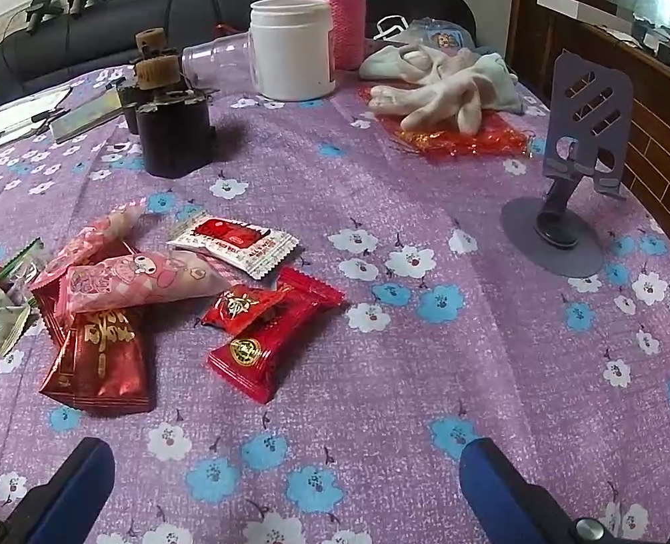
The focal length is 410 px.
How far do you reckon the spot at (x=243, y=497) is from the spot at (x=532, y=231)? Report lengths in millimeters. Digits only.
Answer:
244
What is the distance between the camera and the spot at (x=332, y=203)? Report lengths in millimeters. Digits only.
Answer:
275
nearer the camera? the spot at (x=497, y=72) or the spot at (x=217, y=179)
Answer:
spot at (x=217, y=179)
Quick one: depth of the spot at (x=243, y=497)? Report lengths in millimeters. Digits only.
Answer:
140
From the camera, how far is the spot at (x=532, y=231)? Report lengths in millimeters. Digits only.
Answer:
263
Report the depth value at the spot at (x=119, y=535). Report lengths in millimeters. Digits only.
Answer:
123
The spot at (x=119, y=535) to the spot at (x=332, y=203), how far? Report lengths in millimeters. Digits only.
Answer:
231
